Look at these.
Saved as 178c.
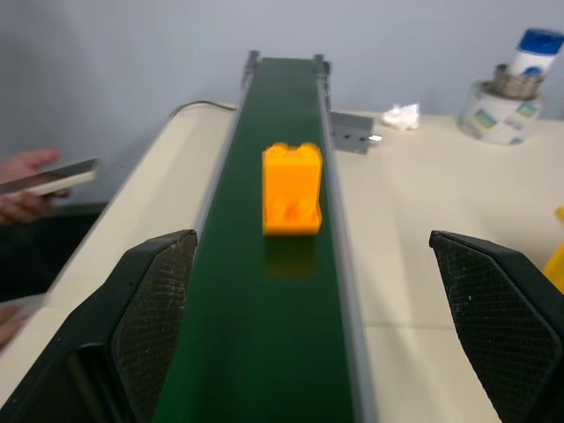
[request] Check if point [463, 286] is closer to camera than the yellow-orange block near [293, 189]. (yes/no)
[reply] yes
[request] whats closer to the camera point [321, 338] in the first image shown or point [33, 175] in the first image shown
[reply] point [321, 338] in the first image shown
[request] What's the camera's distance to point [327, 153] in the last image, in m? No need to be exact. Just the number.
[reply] 0.29
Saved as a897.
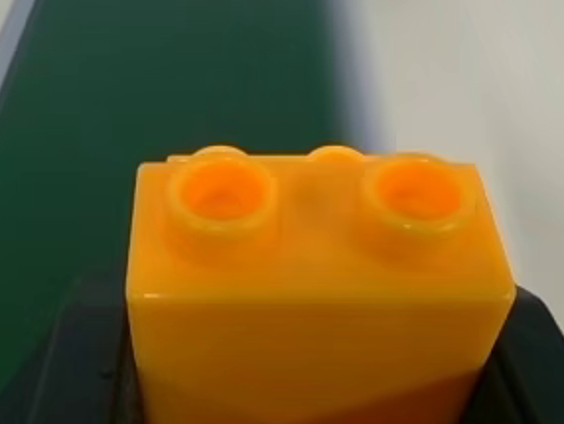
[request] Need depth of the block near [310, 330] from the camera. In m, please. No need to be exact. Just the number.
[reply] 0.07
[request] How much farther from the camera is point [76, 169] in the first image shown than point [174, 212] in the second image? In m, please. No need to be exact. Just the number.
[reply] 0.41
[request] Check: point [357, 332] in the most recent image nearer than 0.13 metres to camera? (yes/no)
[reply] yes
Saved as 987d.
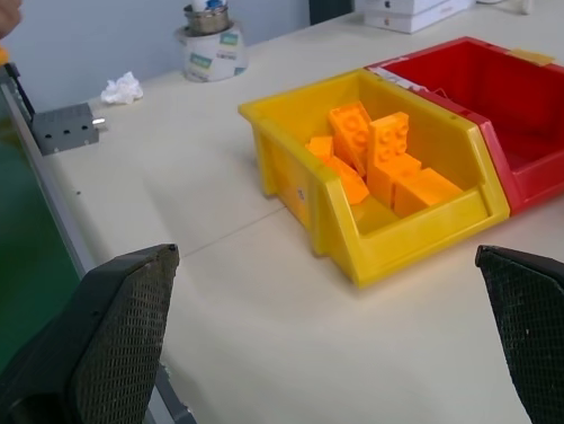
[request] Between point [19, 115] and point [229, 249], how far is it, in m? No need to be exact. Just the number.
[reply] 0.26
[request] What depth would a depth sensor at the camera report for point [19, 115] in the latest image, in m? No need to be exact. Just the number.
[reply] 0.42
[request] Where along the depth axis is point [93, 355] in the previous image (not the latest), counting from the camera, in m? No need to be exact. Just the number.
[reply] 0.07
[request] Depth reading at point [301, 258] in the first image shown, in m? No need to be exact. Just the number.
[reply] 0.18
